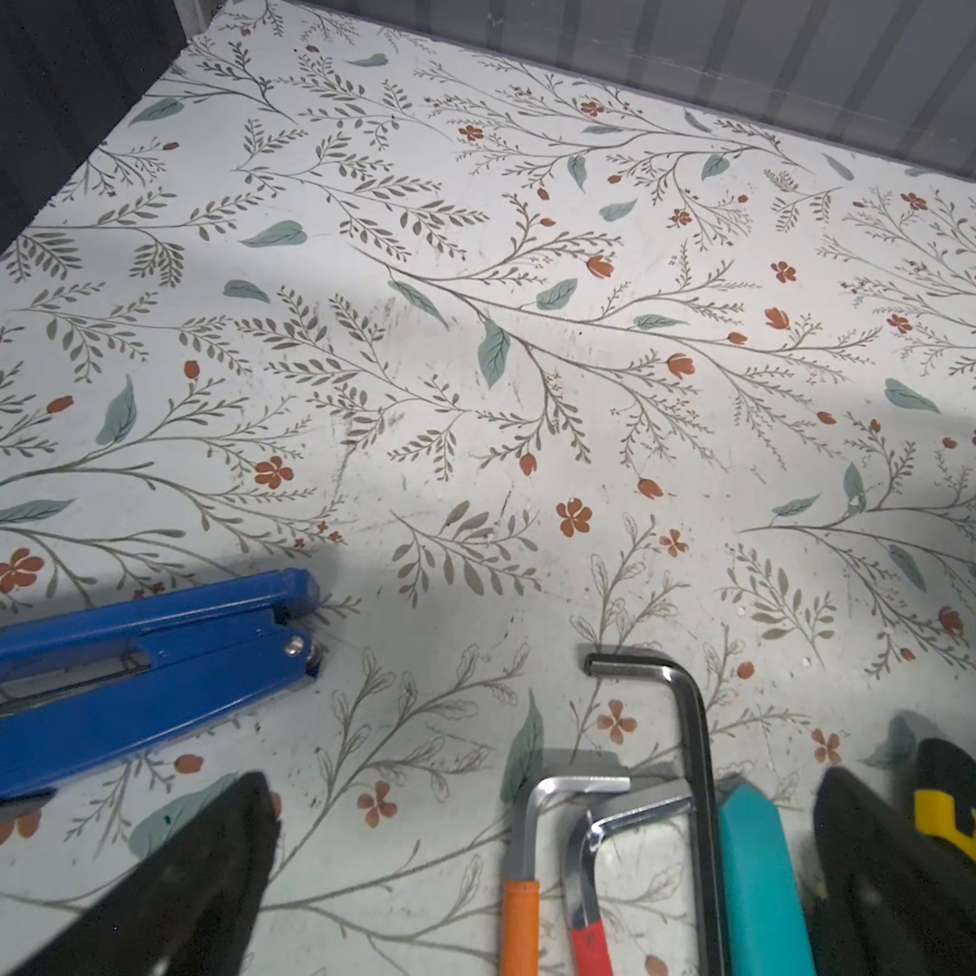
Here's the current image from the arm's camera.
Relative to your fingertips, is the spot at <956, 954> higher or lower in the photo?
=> lower
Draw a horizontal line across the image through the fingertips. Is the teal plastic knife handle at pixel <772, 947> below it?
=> yes
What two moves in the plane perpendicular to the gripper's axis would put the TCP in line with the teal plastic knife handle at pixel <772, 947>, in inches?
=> 2.9 inches right; 4.3 inches down
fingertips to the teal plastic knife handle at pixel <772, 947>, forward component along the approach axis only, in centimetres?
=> 3.1 centimetres
